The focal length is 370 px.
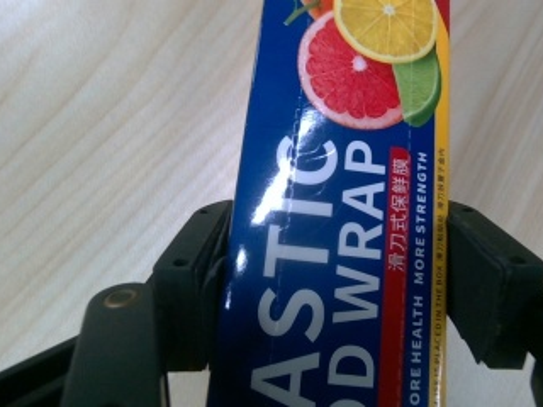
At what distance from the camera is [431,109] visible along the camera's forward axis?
0.289 feet

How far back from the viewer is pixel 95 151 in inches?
5.52

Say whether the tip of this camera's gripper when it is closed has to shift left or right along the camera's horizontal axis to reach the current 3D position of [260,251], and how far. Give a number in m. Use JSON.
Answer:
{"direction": "left", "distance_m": 0.020}

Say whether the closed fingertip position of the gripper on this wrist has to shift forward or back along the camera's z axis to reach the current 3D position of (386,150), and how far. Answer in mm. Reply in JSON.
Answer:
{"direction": "back", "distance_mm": 27}

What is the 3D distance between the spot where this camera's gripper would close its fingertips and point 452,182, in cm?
6.6

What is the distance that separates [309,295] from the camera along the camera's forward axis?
74mm

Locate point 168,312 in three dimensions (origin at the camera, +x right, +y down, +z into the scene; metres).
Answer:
(-0.019, 0.020, 0.069)

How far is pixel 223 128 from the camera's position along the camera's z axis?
144 mm

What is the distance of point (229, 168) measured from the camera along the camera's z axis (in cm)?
14.1

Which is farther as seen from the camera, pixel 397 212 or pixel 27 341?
pixel 27 341

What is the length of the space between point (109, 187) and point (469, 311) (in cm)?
12.2

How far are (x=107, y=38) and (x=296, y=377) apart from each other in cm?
14.4

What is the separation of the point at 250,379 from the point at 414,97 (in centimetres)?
7.3

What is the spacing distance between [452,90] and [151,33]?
0.13 meters

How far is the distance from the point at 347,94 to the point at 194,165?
0.07 metres

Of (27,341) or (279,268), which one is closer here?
(279,268)

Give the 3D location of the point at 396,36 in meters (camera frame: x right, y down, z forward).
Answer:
(0.032, -0.043, 0.092)

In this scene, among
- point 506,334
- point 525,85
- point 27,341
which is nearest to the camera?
point 506,334

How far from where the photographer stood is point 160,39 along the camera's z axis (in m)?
0.15

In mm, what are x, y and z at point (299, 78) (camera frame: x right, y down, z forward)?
(6, -26, 77)

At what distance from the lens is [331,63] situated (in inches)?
3.28

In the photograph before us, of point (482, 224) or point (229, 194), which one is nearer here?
point (482, 224)

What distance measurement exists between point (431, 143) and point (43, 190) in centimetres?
13.0

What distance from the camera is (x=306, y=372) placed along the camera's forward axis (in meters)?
0.07

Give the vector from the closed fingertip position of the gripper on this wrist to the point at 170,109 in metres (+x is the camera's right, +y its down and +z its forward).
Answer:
(-0.056, -0.044, 0.032)

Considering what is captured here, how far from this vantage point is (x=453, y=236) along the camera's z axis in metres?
0.07

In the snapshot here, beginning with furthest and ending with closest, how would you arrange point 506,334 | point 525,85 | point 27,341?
point 525,85 > point 27,341 > point 506,334
